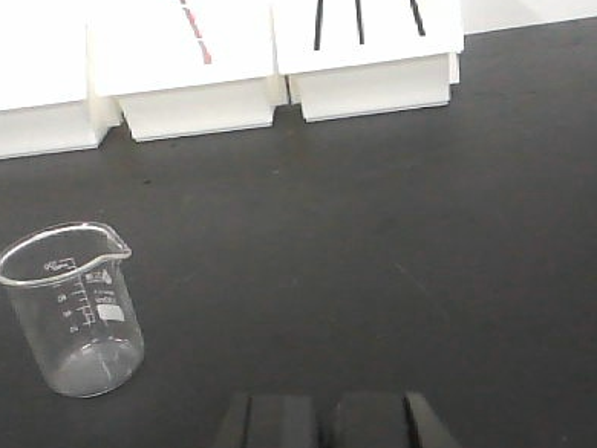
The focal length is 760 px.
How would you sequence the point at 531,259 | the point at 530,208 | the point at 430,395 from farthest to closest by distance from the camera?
the point at 530,208
the point at 531,259
the point at 430,395

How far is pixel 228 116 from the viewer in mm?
681

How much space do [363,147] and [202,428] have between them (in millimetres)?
318

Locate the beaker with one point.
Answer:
(71, 309)

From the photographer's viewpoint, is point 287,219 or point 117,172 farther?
point 117,172

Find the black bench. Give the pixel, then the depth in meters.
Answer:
[573,214], 0.466 meters

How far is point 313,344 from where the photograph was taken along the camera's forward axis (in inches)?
15.46

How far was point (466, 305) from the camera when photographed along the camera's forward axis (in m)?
0.401

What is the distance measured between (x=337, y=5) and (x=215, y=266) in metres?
0.328

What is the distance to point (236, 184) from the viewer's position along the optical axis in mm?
585

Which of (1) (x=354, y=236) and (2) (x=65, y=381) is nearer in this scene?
(2) (x=65, y=381)

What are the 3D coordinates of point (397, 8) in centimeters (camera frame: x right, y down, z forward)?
(9.2, -20.0, 70.7)

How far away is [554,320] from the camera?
37.7cm

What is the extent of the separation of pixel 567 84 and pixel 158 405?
46.9 cm

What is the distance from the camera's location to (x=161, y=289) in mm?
466

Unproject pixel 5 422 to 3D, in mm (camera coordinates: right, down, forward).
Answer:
(-144, 98, 377)

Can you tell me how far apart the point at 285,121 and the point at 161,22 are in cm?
19.1

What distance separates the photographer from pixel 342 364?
374 mm

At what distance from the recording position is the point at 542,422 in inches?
12.54
